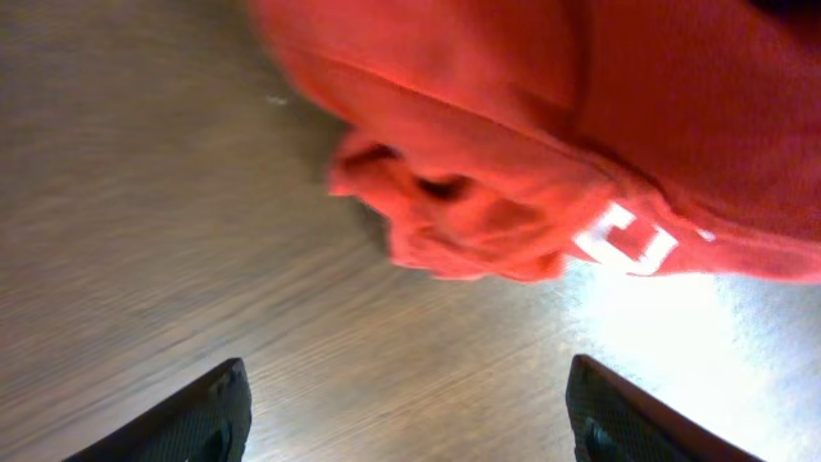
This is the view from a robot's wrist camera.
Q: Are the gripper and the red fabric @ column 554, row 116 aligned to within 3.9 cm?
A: no
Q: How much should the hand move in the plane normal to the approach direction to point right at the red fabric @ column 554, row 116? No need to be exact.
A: right: 4 cm, then up: 5 cm
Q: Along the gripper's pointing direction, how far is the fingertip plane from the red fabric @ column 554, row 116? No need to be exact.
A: 5 cm
